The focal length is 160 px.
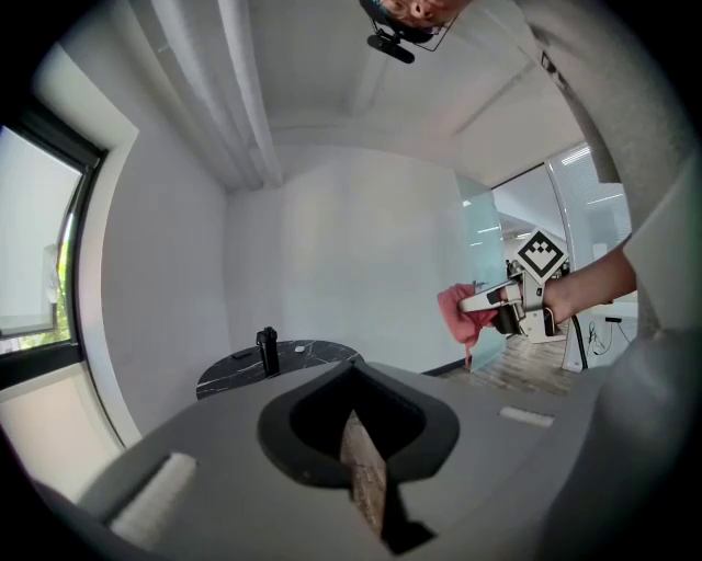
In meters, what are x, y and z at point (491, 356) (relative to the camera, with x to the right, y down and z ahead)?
(1.670, 0.908, 1.507)

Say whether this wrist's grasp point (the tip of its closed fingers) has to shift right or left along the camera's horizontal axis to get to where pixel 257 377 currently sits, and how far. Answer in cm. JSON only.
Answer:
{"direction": "left", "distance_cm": 43.2}

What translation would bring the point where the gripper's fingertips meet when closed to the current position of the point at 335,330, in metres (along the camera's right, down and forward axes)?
(-0.143, 0.364, 1.231)

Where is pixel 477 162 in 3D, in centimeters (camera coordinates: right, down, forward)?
(183.1, -171.3, 173.8)

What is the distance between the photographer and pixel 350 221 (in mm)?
1419

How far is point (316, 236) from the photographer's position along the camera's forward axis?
4.464 feet

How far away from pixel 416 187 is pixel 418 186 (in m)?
0.037

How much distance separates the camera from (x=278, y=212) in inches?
51.87

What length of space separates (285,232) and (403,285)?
1135mm

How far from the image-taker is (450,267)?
1.590m

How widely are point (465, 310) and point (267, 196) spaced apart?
164.6cm

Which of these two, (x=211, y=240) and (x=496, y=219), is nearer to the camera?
(x=211, y=240)

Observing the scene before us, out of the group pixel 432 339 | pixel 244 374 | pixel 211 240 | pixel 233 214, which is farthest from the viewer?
pixel 432 339

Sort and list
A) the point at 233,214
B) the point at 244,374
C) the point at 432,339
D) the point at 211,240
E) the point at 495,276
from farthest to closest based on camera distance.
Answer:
the point at 495,276 > the point at 432,339 > the point at 233,214 > the point at 211,240 > the point at 244,374

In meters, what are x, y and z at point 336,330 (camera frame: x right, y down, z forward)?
(-0.126, 0.418, 1.342)

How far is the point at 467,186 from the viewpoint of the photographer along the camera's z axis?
175.0 cm

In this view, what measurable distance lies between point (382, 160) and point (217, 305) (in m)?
2.088

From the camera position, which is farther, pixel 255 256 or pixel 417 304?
pixel 417 304

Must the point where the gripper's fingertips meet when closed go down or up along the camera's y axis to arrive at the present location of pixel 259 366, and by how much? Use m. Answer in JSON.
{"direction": "down", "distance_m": 0.394}

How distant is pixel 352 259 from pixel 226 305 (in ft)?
3.796

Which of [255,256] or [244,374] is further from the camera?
[255,256]

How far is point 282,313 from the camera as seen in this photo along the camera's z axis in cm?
127.7

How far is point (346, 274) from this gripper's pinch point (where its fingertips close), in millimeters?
1279

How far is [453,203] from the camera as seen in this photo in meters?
1.662

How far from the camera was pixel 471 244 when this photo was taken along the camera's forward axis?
1.678m

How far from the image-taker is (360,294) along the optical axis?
1.395 metres

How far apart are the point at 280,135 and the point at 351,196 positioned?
3.792ft
